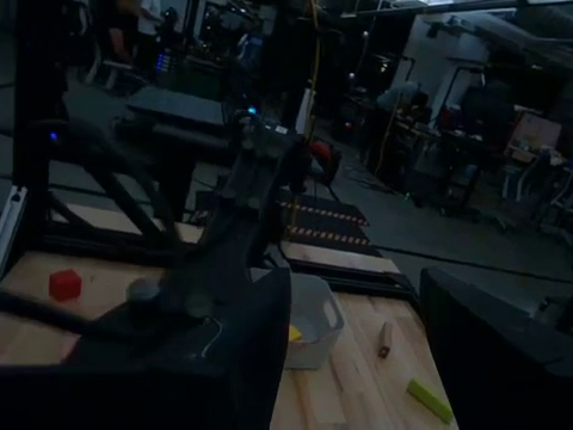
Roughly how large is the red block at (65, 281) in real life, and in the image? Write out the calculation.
True size ≈ 4.2 cm
Endpoints: (65, 270), (65, 300)
Apparent size = 300 − 270 = 30 px
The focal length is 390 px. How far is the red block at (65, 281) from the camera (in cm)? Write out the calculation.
Depth = focal length × true size ÷ apparent size = 390 × 4.2 ÷ 30 = 54.6 cm
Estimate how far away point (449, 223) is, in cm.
447.9
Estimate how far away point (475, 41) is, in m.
5.080
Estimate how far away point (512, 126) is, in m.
4.744
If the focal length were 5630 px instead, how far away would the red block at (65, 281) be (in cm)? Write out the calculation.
Depth = focal length × true size ÷ apparent size = 5630 × 4.2 ÷ 30 = 788.2 cm
